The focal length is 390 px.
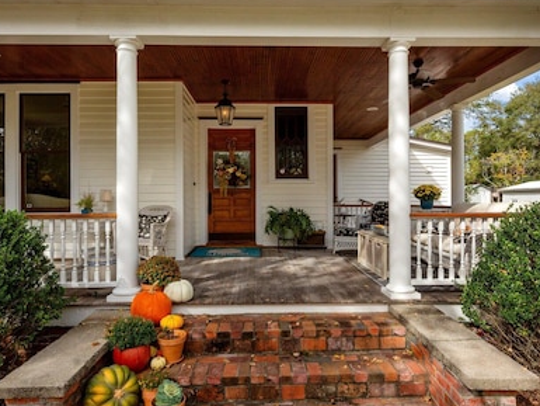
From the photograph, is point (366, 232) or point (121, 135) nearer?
point (121, 135)

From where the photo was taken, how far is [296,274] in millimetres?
4699

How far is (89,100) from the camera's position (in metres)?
5.96

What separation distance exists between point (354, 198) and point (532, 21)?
751 centimetres

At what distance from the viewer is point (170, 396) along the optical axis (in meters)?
2.27

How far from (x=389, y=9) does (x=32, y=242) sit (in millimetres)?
3735

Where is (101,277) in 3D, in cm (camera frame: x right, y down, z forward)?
(-195, 87, 446)

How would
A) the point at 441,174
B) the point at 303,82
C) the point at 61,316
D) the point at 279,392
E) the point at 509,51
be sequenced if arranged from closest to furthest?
the point at 279,392 < the point at 61,316 < the point at 509,51 < the point at 303,82 < the point at 441,174

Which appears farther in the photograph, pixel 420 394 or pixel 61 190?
pixel 61 190

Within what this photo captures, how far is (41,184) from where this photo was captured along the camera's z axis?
19.5 ft

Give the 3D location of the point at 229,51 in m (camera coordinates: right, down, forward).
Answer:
(-0.49, -1.81, 4.72)

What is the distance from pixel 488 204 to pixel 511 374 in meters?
3.01

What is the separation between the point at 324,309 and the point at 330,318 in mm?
151

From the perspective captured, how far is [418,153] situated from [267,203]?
7052 mm

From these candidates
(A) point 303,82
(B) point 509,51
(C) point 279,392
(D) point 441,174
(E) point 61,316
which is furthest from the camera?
(D) point 441,174

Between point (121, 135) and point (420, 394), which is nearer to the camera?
point (420, 394)

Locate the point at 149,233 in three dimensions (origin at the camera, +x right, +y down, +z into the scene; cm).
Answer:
(-164, 43, 524)

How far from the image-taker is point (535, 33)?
381 cm

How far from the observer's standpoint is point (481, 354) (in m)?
2.42

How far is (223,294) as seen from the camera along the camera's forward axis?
12.3 feet

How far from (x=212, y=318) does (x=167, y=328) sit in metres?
0.44

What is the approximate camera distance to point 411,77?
5.05 m

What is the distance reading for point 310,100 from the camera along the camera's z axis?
701cm
